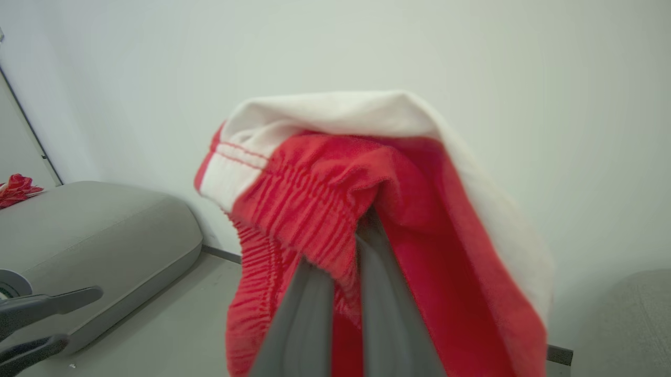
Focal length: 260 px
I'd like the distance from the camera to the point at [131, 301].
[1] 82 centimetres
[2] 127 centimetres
1
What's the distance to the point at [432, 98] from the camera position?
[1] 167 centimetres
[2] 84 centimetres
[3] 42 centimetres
3
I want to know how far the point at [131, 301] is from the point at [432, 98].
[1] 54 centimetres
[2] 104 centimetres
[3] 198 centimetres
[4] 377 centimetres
2
